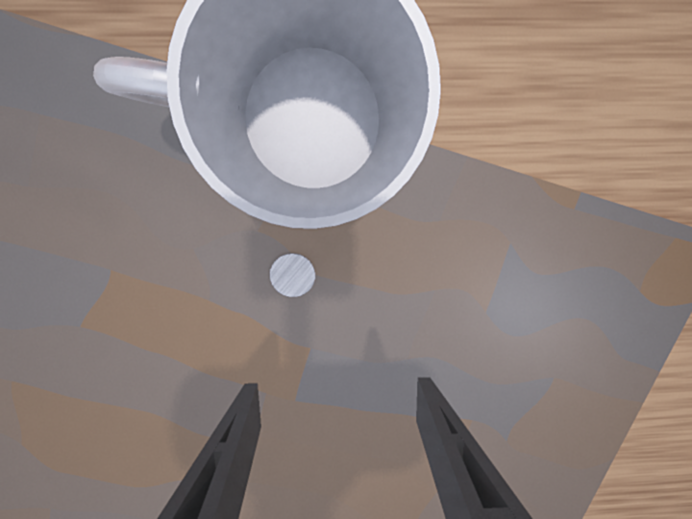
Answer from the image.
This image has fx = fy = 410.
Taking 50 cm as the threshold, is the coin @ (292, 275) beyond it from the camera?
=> no
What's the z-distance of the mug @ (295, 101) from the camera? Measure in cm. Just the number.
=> 20.3
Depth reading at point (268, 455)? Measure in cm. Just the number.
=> 26.0
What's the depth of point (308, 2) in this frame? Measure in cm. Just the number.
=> 13.7
